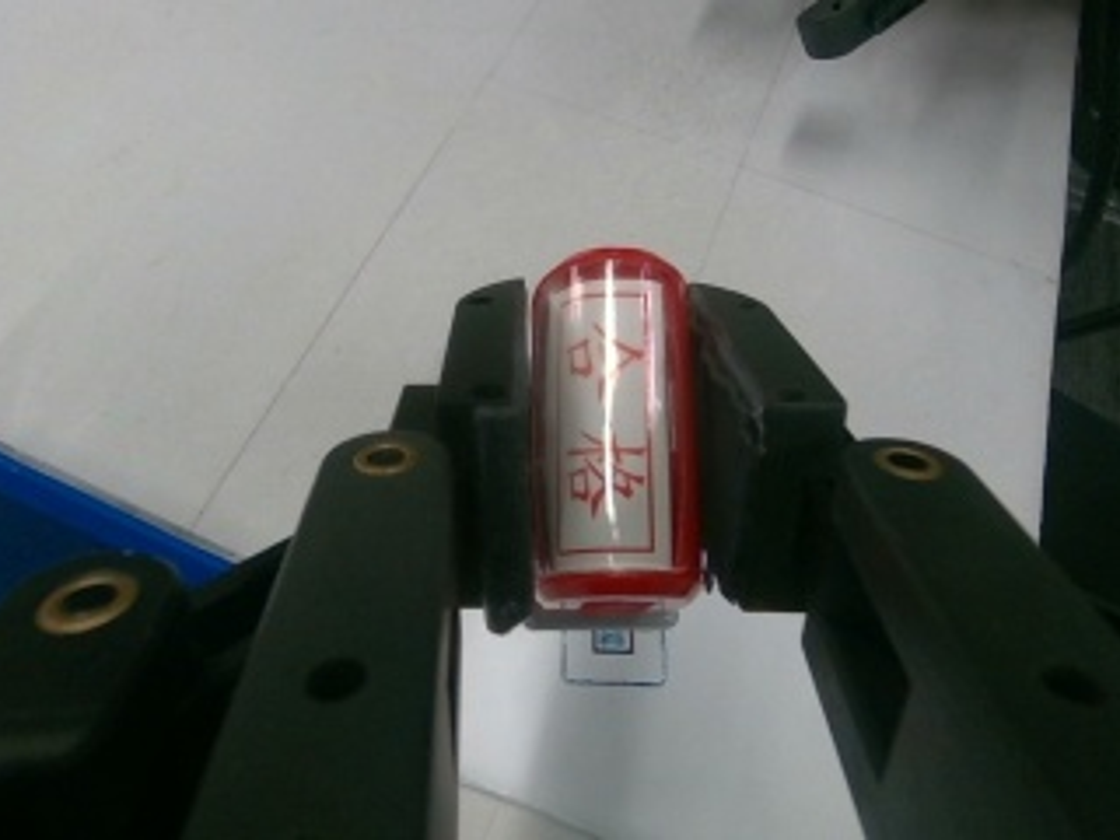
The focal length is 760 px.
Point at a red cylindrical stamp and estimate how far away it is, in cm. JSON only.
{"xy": [610, 348], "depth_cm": 10.3}
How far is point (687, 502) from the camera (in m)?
0.099
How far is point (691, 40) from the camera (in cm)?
28.2
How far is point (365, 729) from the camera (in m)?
0.050
